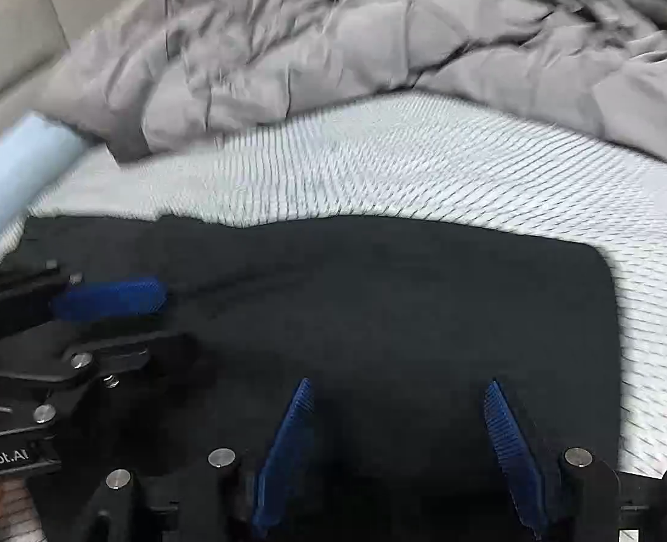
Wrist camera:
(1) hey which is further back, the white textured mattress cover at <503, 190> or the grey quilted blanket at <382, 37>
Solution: the grey quilted blanket
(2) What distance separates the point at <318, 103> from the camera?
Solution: 459mm
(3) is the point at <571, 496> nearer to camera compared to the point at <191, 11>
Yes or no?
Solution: yes
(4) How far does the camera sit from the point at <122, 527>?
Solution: 49mm
